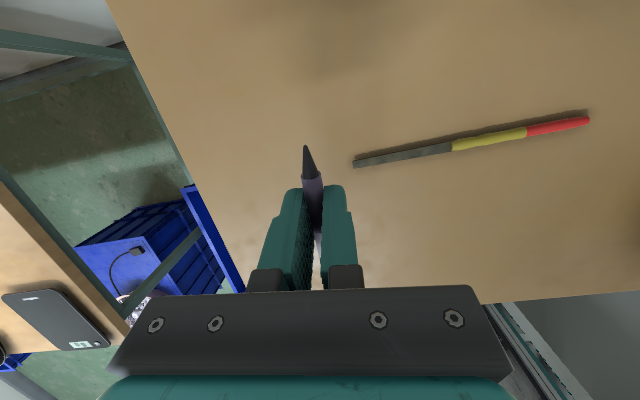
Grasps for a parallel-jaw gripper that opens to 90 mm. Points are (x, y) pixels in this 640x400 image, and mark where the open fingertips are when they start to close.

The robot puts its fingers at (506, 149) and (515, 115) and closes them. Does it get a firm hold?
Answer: Yes

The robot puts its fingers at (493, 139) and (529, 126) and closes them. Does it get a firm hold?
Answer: No

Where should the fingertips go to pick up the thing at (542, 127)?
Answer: [[459, 160], [461, 124]]

